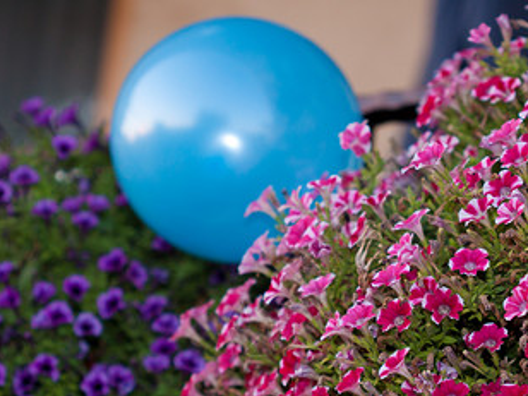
<question>Tell me the distance from the viewpoint to the spot at pixel x=424, y=251. (Unit: millimeters) Roughly is fine.</question>
<answer>1119</answer>
<question>In this picture, how far from the camera is the blue balloon (millimeters)? Roughly is fine.</question>
<answer>1359</answer>
<question>What's the distance from my viewpoint to the spot at pixel x=371, y=244 (millimeters)? Roughly is fine.</question>
<answer>1170</answer>
<question>Is the spot at pixel x=352, y=355 out past 2700 millimetres from the camera? True or false?</question>
<answer>False.</answer>
<question>What's the depth to the spot at pixel x=290, y=93 (millimeters)? Roughly is fine.</question>
<answer>1375</answer>
<question>How far is the spot at pixel x=424, y=251 to the blue balloon near x=227, y=129 (millimeters)? Roughly is fine.</question>
<answer>332</answer>
